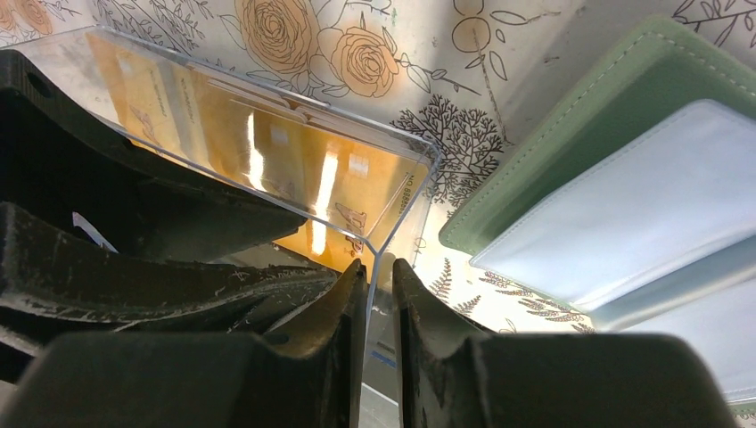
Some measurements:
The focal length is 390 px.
Quick sanity check: is the sage-green card holder at pixel column 665, row 69 closer than 7 in to the end effector tips?
Yes
